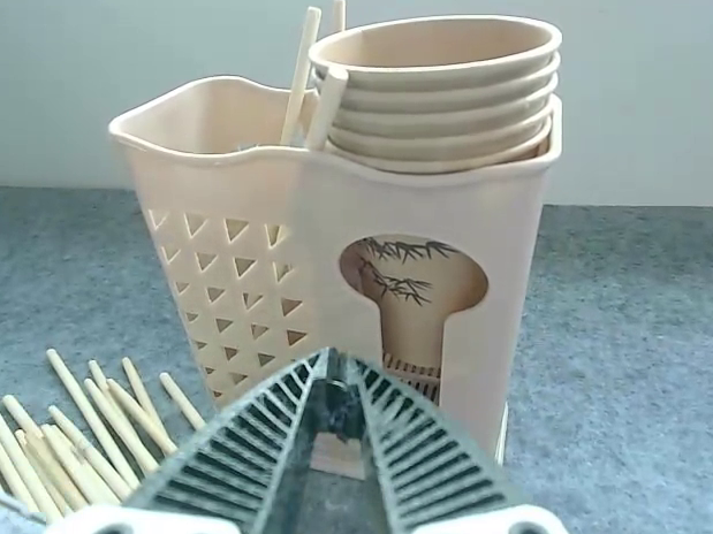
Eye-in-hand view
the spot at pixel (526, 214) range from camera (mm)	149
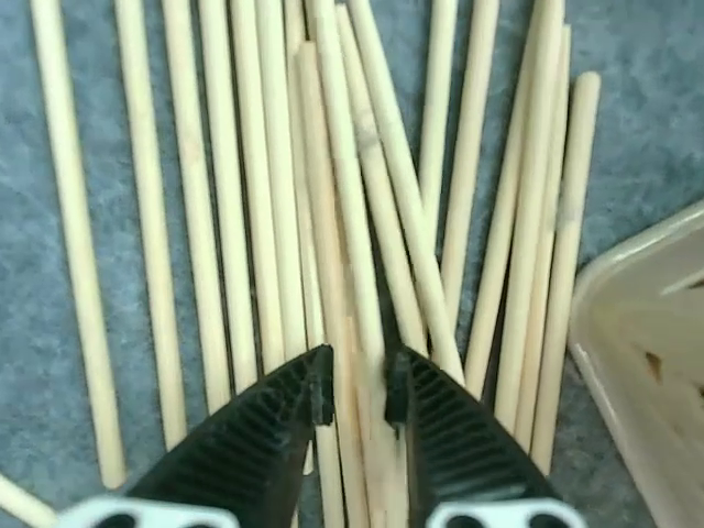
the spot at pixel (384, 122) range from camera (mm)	115
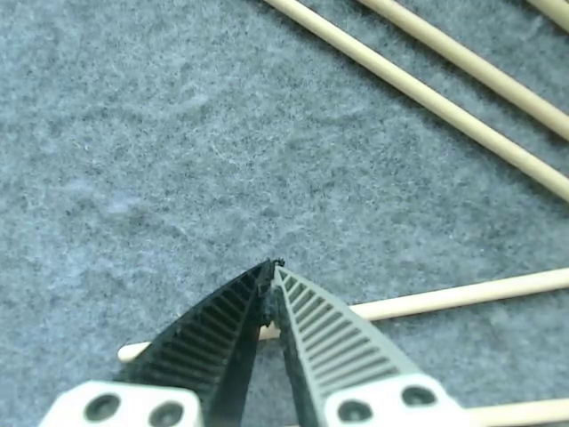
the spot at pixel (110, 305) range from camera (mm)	138
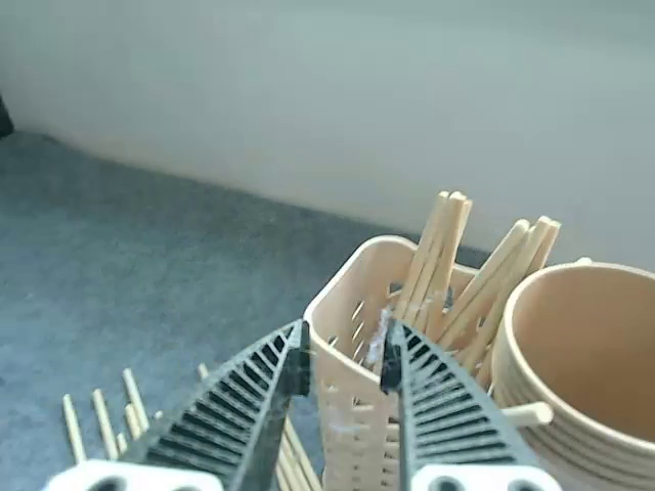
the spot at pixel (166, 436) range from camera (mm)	83
